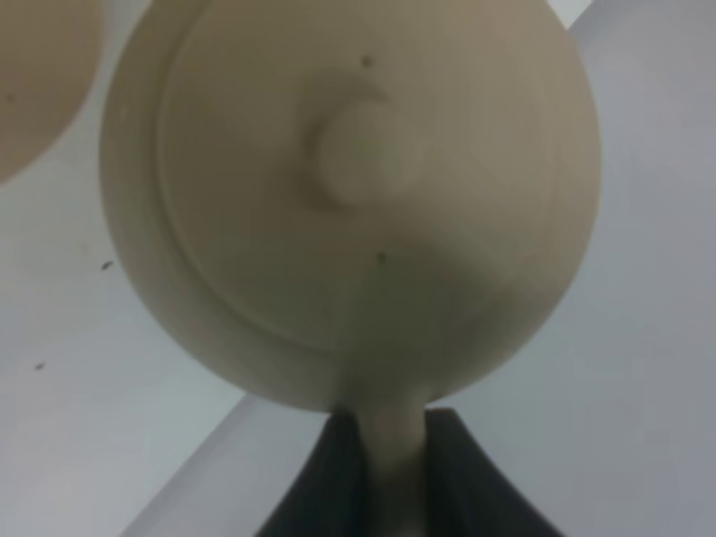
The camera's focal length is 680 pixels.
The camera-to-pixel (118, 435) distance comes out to 435 mm.
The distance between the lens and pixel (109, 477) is 477 mm.
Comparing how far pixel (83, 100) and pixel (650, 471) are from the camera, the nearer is pixel (83, 100).
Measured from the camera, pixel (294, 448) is 557 mm away.
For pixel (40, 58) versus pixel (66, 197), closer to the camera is pixel (40, 58).
